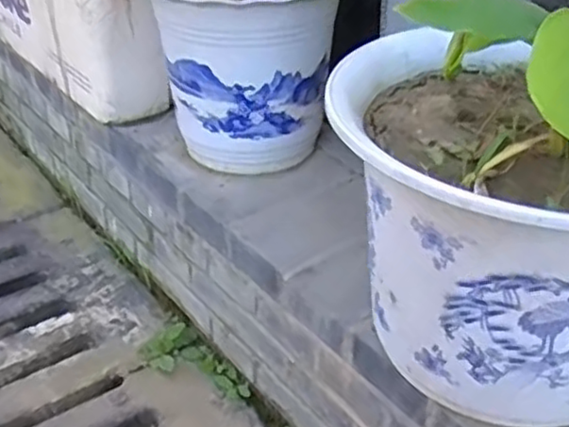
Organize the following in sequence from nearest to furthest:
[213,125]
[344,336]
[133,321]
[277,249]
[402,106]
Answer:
[402,106] < [344,336] < [277,249] < [213,125] < [133,321]

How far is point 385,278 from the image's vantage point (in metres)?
0.653

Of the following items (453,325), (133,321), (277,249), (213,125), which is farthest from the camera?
(133,321)

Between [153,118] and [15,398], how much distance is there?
0.482 meters

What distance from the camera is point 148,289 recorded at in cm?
126.1

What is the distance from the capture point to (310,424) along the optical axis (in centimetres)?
91.1

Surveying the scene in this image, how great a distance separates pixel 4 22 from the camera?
1489 millimetres

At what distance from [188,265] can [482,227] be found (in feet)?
2.097

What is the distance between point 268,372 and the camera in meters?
0.970

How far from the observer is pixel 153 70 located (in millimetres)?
1120

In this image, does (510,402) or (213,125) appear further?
(213,125)

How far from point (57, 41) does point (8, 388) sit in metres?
0.578

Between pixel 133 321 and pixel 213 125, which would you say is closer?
pixel 213 125

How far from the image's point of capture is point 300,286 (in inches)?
32.98

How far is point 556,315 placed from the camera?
0.541 m

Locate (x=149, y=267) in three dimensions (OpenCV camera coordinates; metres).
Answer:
(-0.233, 0.093, 1.219)

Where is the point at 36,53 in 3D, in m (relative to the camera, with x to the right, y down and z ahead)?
(-0.481, -0.311, 1.375)

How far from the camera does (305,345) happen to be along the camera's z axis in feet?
2.782

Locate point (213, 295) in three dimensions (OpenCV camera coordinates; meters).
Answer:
(-0.105, 0.122, 1.045)

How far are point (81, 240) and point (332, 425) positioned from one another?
0.703m

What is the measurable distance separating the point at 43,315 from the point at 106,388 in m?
0.214

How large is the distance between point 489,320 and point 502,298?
0.028 metres

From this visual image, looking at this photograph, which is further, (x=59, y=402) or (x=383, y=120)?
(x=59, y=402)
